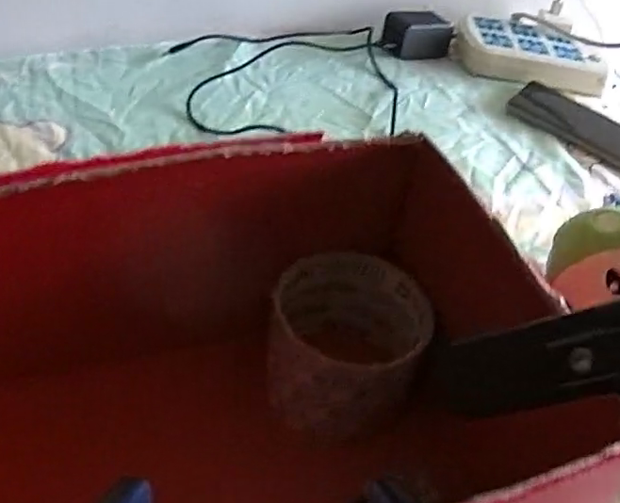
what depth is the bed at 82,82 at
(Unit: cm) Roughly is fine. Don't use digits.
sixty centimetres

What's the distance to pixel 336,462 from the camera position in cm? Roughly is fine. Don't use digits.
thirty-three centimetres

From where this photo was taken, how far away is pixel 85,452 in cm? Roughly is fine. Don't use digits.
thirty-two centimetres

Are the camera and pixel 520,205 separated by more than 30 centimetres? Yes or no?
yes

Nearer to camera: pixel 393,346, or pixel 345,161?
pixel 345,161

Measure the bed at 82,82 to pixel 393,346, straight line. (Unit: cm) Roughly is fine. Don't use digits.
thirty-nine centimetres

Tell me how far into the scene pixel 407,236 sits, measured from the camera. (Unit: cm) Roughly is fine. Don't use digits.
thirty-six centimetres

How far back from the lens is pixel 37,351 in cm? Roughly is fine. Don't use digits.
thirty-four centimetres

